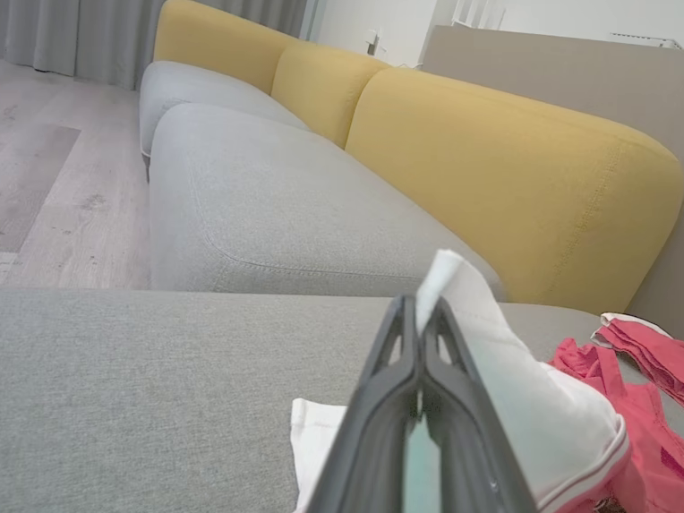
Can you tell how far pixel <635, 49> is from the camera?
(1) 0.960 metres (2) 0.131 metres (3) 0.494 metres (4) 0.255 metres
(1) 0.960 metres
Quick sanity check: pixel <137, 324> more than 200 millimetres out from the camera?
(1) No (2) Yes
(2) Yes
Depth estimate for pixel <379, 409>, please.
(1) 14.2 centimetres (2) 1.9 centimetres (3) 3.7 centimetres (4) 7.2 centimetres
(4) 7.2 centimetres
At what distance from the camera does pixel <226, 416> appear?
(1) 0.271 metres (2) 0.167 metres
(1) 0.271 metres
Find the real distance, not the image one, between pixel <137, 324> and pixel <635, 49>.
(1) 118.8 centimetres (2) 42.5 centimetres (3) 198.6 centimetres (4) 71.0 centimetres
(1) 118.8 centimetres
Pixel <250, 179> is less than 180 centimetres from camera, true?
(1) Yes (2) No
(1) Yes
